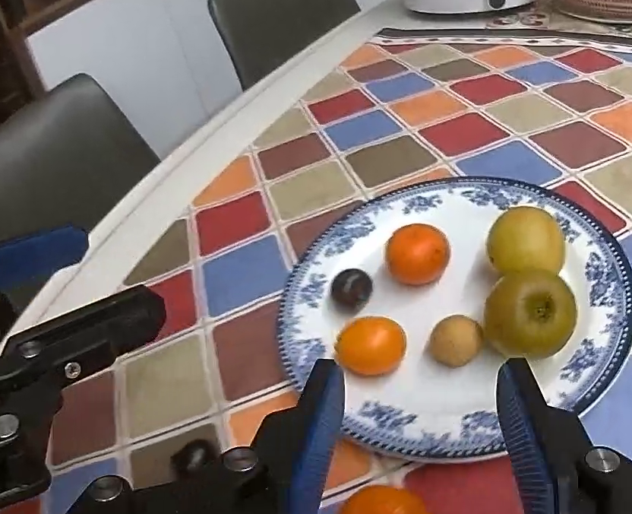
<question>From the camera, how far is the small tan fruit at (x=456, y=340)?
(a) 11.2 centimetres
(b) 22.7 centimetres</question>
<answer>b</answer>
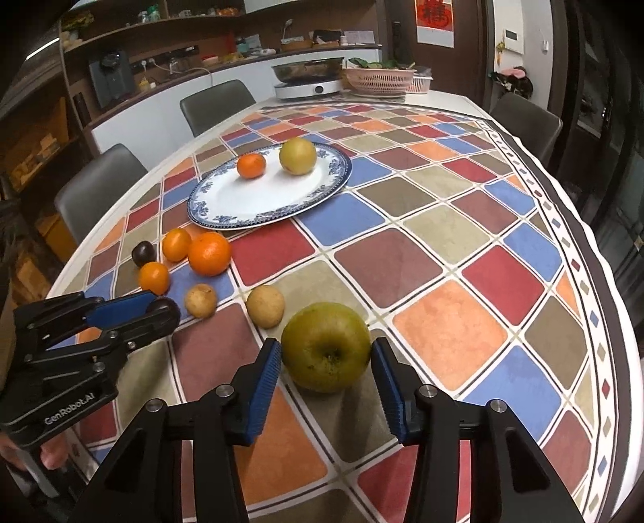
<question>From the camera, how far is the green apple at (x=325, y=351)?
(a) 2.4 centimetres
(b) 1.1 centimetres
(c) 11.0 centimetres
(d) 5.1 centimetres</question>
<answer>c</answer>
